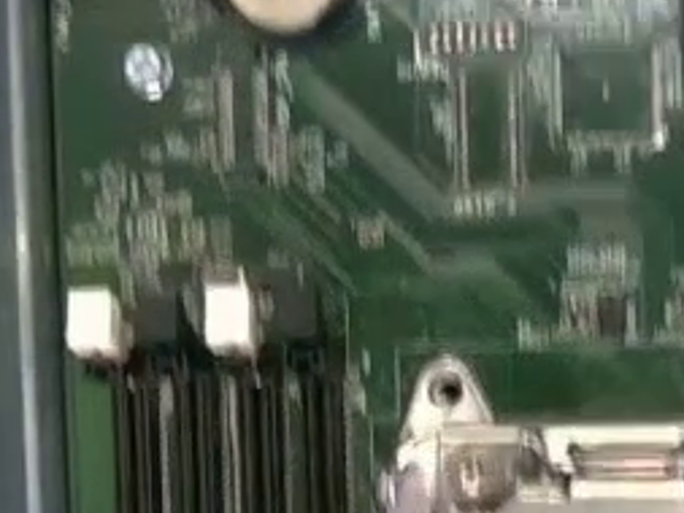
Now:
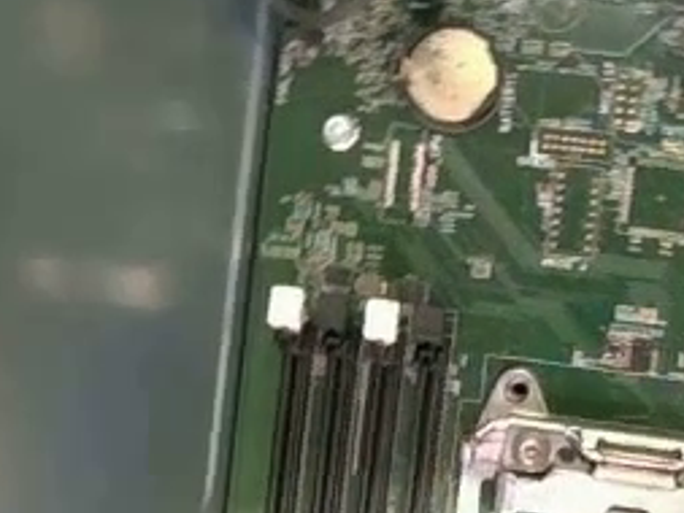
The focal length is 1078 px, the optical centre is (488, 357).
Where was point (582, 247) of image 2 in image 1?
[506, 177]
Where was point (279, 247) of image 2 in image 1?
[91, 245]
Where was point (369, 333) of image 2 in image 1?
[215, 338]
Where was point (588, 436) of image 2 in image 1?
[553, 440]
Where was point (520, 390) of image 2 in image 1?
[450, 391]
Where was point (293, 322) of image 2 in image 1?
[104, 340]
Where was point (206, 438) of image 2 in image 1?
out of view
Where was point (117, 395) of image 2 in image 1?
out of view
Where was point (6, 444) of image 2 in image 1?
out of view
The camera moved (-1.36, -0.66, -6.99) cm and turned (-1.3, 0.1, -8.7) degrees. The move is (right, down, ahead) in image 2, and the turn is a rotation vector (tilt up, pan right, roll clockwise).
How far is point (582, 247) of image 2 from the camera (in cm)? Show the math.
In image 1: (506, 177)
Lens distortion: small
With the camera's turn undone = (506, 177) rotated by (1.3, -0.1, 8.7) degrees = (533, 157)
Disparity in y = 157 - 247 = -90 px
Pixels from centre = 157 - 357 = -200 px
Depth = (focal length * move down - pixels from centre * move ahead) / disparity = (1078 * (-0.66) - (-200) * (-6.99)) / (-90) = (-711.48 - 1398) / (-90) = -2109.48 / (-90) = 23.4 cm
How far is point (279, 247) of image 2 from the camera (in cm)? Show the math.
In image 1: (91, 245)
Lens distortion: small
With the camera's turn undone = (91, 245) rotated by (1.3, -0.1, 8.7) degrees = (111, 161)
Disparity in x = 111 - 279 = -168 px
Pixels from centre = 111 - 488 = -377 px
Depth = (focal length * move right - pixels from centre * move ahead) / disparity = (1078 * (-1.36) - (-377) * (-6.99)) / (-168) = (-1466.08 - 2635.23) / (-168) = -4101.31 / (-168) = 24.4 cm
